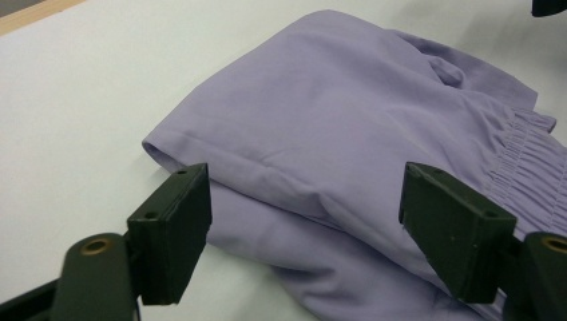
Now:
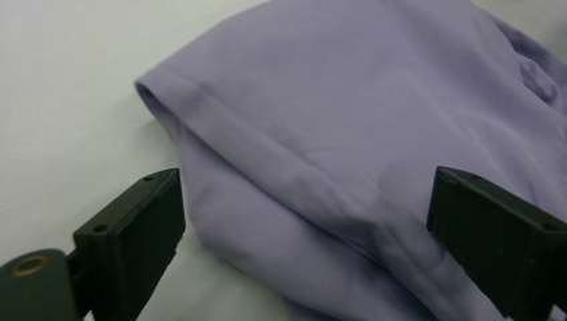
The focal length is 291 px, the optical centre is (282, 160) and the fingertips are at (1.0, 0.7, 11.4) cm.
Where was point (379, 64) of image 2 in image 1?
[315, 89]
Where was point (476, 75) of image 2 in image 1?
[390, 78]
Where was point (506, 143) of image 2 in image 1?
[422, 121]
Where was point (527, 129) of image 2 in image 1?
[439, 107]
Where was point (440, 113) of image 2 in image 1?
[367, 111]
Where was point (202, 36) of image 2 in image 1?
[183, 101]
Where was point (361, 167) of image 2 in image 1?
[306, 160]
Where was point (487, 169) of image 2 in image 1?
[408, 142]
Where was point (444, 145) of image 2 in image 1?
[372, 133]
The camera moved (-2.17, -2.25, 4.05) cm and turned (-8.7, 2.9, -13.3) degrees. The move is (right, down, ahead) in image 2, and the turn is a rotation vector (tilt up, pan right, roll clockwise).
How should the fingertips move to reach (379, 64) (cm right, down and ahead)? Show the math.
Same point in image 1: (315, 89)
Lens distortion: small
With the camera's turn undone = (315, 89) rotated by (8.7, -2.9, 13.3) degrees = (323, 49)
Parallax in x = 323 - 379 = -56 px
Pixels from centre = 323 - 282 = 41 px
Depth = (focal length * move right - pixels from centre * move ahead) / parallax = (291 * (-2.17) - 41 * 4.05) / (-56) = (-631.47 - 166.05) / (-56) = -797.52 / (-56) = 14.2 cm
Right of the camera = (x - centre x) * depth / focal length = (379 - 282) * 14.2 / 291 = 4.7 cm
Down from the camera = (y - centre y) * depth / focal length = (64 - 160) * 14.2 / 291 = -4.7 cm
Offset = (right, down, depth) - fingertips = (4.7, -4.7, 14.2) - (1.0, 0.7, 11.4) = (3.7, -5.4, 2.8) cm
Between the fingers? no
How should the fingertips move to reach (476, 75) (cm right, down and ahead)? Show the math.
Same point in image 1: (390, 78)
Lens distortion: small
With the camera's turn undone = (390, 78) rotated by (8.7, -2.9, 13.3) degrees = (400, 57)
Parallax in x = 400 - 476 = -76 px
Pixels from centre = 400 - 282 = 118 px
Depth = (focal length * move right - pixels from centre * move ahead) / parallax = (291 * (-2.17) - 118 * 4.05) / (-76) = (-631.47 - 477.9) / (-76) = -1109.37 / (-76) = 14.6 cm
Right of the camera = (x - centre x) * depth / focal length = (476 - 282) * 14.6 / 291 = 9.7 cm
Down from the camera = (y - centre y) * depth / focal length = (75 - 160) * 14.6 / 291 = -4.3 cm
Offset = (right, down, depth) - fingertips = (9.7, -4.3, 14.6) - (1.0, 0.7, 11.4) = (8.7, -5.0, 3.2) cm
Between the fingers? no
